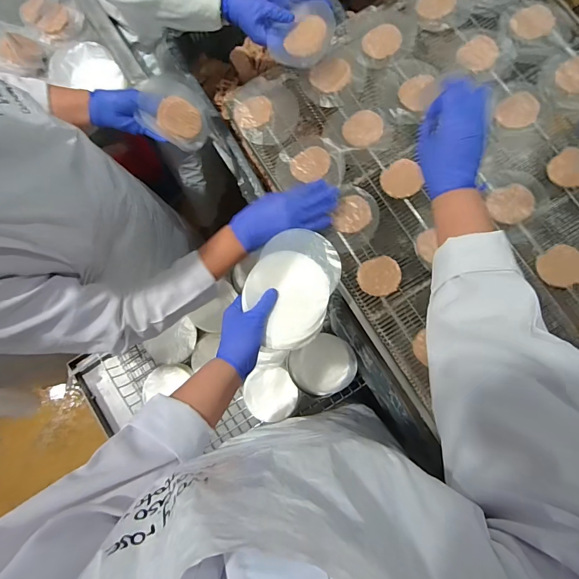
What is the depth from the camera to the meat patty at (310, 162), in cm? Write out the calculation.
Edge pixels: (289, 164), (331, 164)
Physical size across the line of sight ~ 7.5 cm
Size in pixels = 331 - 289 = 42 px
Focal length ~ 370 px
Distance = focal length * physical size / size in pixels = 370 * 7.5 / 42 = 66.1 cm
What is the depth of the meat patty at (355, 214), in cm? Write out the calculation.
Edge pixels: (333, 217), (372, 217)
Physical size across the line of sight ~ 6.8 cm
Size in pixels = 372 - 333 = 39 px
Distance = focal length * physical size / size in pixels = 370 * 6.8 / 39 = 64.5 cm
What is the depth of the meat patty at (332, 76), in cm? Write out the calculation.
Edge pixels: (308, 75), (352, 75)
Physical size across the line of sight ~ 8.0 cm
Size in pixels = 352 - 308 = 44 px
Distance = focal length * physical size / size in pixels = 370 * 8.0 / 44 = 67.3 cm
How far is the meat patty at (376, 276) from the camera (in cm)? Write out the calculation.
Edge pixels: (356, 276), (401, 276)
Physical size across the line of sight ~ 7.5 cm
Size in pixels = 401 - 356 = 45 px
Distance = focal length * physical size / size in pixels = 370 * 7.5 / 45 = 61.7 cm
